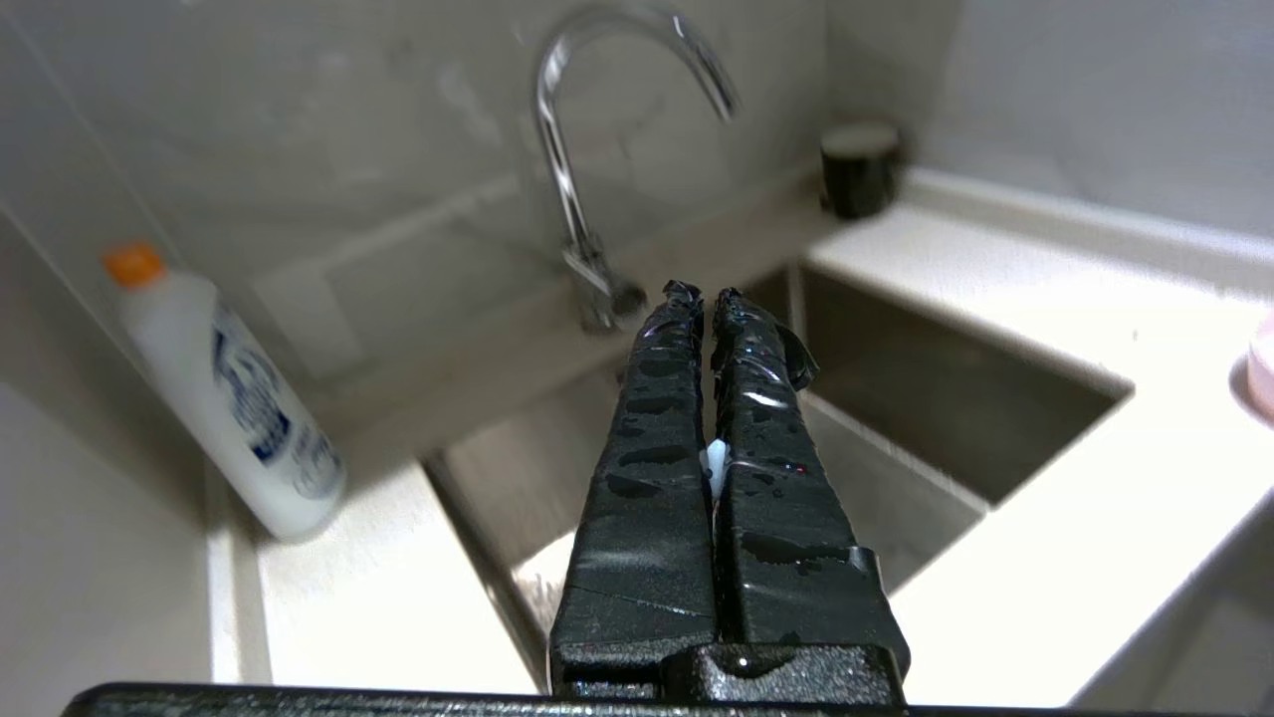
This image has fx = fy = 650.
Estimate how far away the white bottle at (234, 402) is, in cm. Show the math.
Physical span ≈ 27.0 cm
Edge pixels: (118, 250), (324, 520)
Apparent span = sqrt((324 - 118)^2 + (520 - 250)^2) = 340 px
Distance = focal length * physical span / apparent span = 650 * 27.0 / 340 = 51.6 cm
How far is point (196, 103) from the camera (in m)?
0.527
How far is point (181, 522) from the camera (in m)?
0.533
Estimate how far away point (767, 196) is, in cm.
88.8
